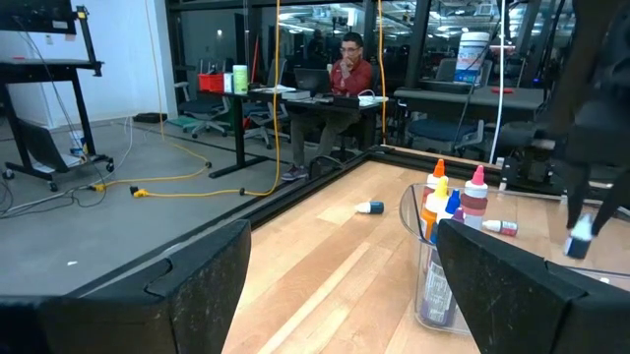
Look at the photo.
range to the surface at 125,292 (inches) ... 2.3
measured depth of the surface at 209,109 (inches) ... 175.2
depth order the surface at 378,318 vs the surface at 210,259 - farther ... surface at 378,318
